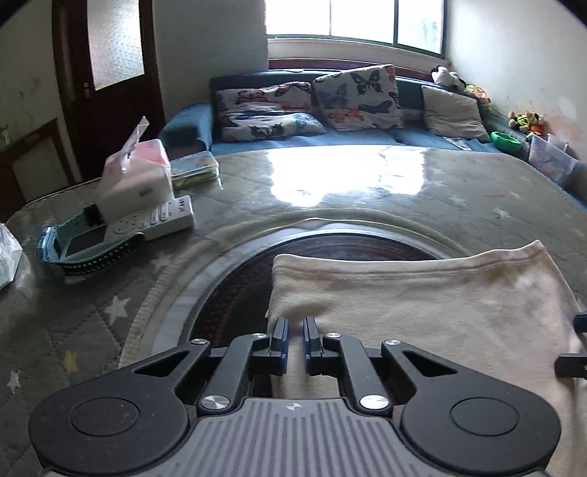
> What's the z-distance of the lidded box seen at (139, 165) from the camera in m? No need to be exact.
Approximately 0.24 metres.
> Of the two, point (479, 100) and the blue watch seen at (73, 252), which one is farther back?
Point (479, 100).
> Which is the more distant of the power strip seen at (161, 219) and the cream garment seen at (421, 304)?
The power strip.
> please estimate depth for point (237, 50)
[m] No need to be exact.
Approximately 1.42 metres.
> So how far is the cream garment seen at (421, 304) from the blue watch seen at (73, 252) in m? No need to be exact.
Approximately 0.31 metres.
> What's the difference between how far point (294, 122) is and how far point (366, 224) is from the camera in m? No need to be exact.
Approximately 1.15 metres.
